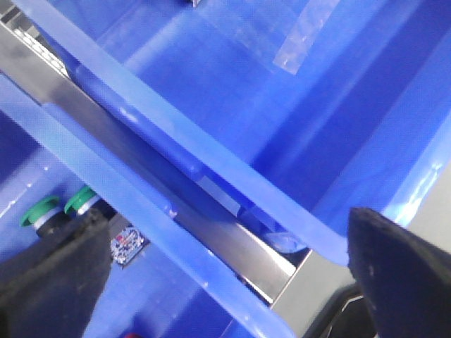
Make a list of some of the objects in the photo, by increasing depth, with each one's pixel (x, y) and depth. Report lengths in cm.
1. black object: [52, 288]; 7.2 cm
2. black object: [404, 279]; 7.9 cm
3. small bottle with green cap: [46, 216]; 30.6 cm
4. black object: [59, 220]; 30.8 cm
5. small bottle with green cap: [86, 198]; 31.0 cm
6. blue plastic bin: [152, 296]; 33.5 cm
7. blue plastic bin: [305, 113]; 38.3 cm
8. clear plastic strip: [312, 19]; 41.2 cm

